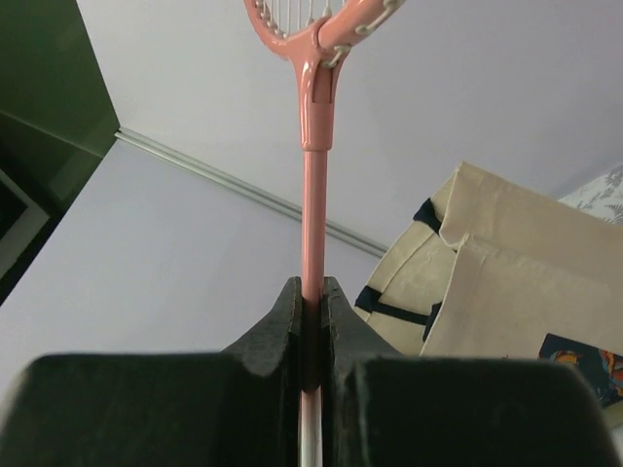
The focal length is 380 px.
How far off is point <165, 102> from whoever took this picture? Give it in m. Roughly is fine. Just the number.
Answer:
0.84
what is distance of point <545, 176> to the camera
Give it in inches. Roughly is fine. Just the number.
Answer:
25
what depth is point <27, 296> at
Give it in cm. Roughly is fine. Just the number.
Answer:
86
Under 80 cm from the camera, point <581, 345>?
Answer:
yes
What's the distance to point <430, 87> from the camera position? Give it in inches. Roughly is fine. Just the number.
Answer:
22
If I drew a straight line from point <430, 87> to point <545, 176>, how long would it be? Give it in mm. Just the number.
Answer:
251
